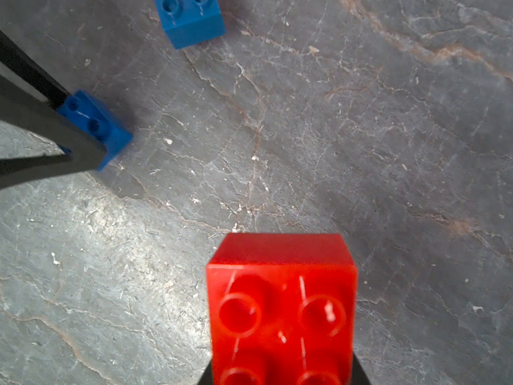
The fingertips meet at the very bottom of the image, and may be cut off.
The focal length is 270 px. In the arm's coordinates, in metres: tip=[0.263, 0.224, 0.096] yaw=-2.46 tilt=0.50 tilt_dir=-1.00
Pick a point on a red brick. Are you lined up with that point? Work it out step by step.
Red brick: at (280, 307)
Spot straight below the gripper: (282, 361)
Offset right in the image ≈ -0.002 m
Offset up in the image ≈ 0.029 m
Image right, in the arm's axes = (cos(yaw), sin(yaw)) = (cos(-2.46), sin(-2.46)) = (-0.777, -0.630)
Image up, in the arm's axes = (-sin(yaw), cos(yaw)) = (0.630, -0.777)
Move = offset right · image right + offset up · image up = -0.002 · (-0.777, -0.630) + 0.029 · (0.630, -0.777) = (0.020, -0.021) m
Target = tip + move = (0.263, 0.224) + (0.020, -0.021) = (0.283, 0.203) m
Distance to move = √(0.020² + (-0.021)²) = 0.029 m
Lined up (within 0.02 m)? 0.029 ≥ 0.02, so no
